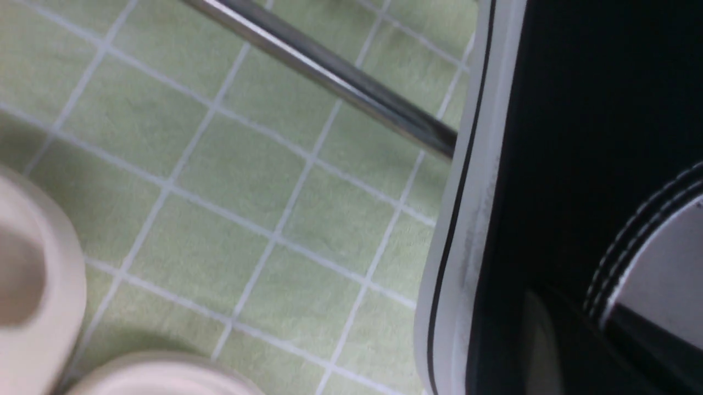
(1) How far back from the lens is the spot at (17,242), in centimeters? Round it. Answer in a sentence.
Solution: Measured from the camera, the spot at (17,242) is 19 cm away.
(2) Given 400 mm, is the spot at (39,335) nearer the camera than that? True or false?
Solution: True
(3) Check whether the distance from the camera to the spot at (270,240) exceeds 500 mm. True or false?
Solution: False
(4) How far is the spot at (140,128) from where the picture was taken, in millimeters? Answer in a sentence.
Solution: The depth of the spot at (140,128) is 210 mm.
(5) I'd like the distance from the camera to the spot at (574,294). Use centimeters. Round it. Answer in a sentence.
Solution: The spot at (574,294) has a depth from the camera of 11 cm.
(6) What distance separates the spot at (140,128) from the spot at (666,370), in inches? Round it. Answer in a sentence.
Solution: The vector from the spot at (140,128) to the spot at (666,370) has a length of 8 in.
